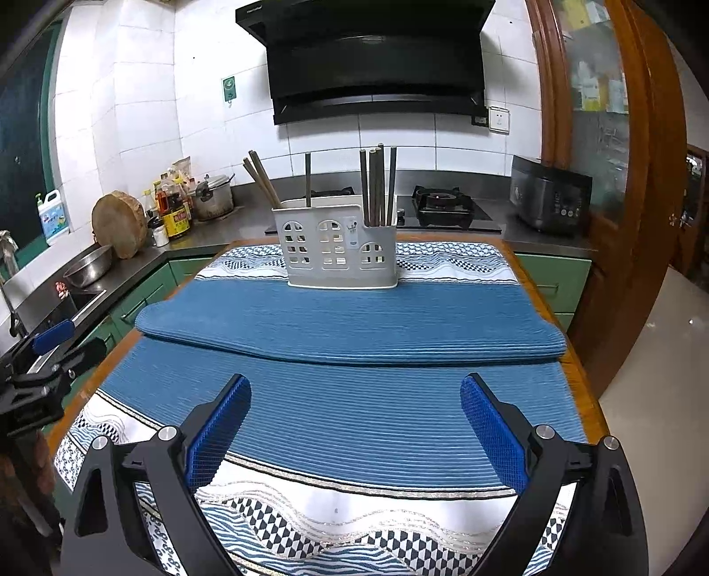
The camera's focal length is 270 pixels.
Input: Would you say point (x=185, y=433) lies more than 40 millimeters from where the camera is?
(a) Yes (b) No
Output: a
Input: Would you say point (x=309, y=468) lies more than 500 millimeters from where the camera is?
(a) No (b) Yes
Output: a
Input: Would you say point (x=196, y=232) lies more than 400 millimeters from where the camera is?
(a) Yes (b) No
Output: a
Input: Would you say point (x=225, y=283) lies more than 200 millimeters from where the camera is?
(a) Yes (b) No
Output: a
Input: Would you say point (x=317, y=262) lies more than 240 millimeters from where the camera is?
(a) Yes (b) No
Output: a
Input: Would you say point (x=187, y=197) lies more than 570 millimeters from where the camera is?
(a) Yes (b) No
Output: a
